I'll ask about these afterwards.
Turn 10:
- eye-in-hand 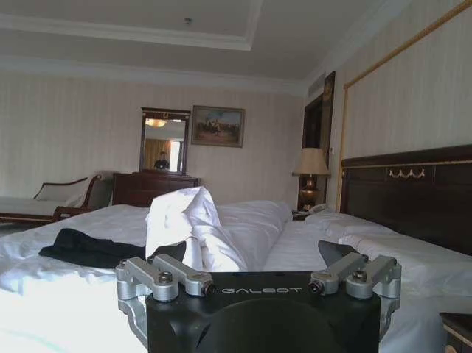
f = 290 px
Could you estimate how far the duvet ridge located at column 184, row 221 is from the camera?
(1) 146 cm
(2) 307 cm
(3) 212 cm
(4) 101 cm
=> 4
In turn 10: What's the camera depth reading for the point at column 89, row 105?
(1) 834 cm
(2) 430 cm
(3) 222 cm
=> 2
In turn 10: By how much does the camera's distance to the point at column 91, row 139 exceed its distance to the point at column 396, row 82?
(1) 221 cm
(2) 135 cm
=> 1
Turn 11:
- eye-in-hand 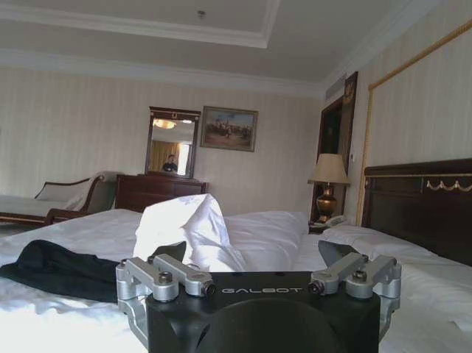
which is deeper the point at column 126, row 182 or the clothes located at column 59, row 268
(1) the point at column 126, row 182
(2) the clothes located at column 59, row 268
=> 1
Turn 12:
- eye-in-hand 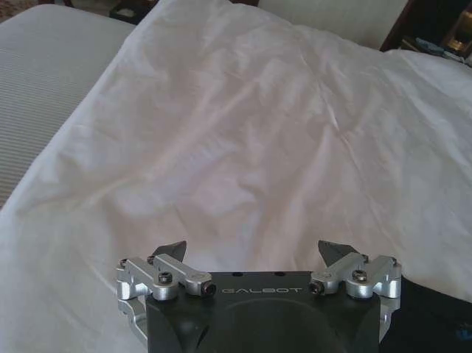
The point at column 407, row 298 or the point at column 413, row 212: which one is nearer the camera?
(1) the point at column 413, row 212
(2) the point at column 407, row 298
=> 2
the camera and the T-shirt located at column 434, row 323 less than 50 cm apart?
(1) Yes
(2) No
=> 1
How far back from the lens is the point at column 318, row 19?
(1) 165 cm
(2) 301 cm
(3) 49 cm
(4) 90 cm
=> 2
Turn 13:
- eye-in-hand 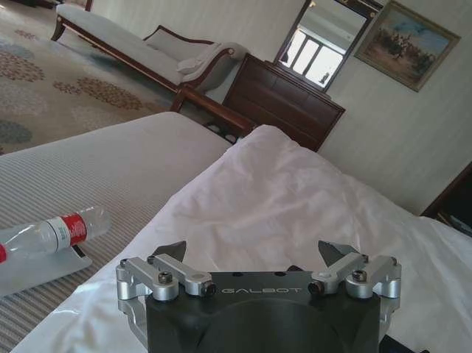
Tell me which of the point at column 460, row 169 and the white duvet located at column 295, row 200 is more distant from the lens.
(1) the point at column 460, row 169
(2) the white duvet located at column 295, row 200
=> 1
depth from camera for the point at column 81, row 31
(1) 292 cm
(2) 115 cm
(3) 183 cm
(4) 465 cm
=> 1
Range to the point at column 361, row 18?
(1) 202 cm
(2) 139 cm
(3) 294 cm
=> 3
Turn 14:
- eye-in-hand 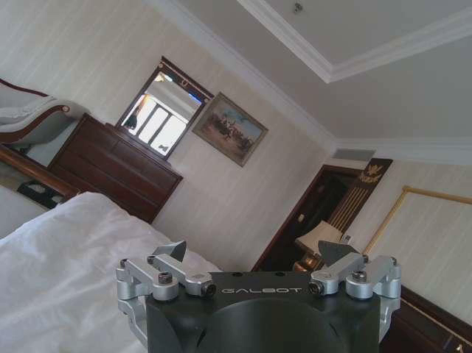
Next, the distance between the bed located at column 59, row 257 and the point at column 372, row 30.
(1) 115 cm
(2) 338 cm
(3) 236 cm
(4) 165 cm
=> 3
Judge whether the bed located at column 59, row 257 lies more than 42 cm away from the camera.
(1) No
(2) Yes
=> 2
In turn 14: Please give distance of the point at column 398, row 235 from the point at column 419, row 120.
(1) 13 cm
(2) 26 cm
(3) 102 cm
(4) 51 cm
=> 3
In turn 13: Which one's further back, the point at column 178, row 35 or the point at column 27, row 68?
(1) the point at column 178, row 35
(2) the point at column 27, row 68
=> 1
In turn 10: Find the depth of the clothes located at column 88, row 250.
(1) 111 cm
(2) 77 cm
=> 1
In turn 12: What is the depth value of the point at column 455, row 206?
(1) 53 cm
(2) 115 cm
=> 1
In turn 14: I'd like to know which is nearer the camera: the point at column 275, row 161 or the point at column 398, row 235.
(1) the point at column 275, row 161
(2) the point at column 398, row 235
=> 2
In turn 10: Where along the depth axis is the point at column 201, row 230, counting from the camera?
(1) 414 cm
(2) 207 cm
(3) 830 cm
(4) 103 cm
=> 4
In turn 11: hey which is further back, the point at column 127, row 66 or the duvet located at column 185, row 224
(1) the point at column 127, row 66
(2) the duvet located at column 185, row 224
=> 1
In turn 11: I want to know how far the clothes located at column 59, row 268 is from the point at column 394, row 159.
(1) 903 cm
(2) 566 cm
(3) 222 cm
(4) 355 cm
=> 3
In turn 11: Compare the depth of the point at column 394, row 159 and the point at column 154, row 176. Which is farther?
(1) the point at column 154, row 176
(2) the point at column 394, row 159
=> 1
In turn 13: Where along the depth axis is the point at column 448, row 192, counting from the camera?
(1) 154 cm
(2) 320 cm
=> 2
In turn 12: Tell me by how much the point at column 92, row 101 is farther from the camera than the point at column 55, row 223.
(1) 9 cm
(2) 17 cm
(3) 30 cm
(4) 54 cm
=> 2
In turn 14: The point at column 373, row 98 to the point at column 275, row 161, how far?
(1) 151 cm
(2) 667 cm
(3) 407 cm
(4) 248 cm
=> 1
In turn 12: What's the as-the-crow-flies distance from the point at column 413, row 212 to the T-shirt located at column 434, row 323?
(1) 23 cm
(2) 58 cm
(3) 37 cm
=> 1
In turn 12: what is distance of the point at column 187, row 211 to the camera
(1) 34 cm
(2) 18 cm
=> 1
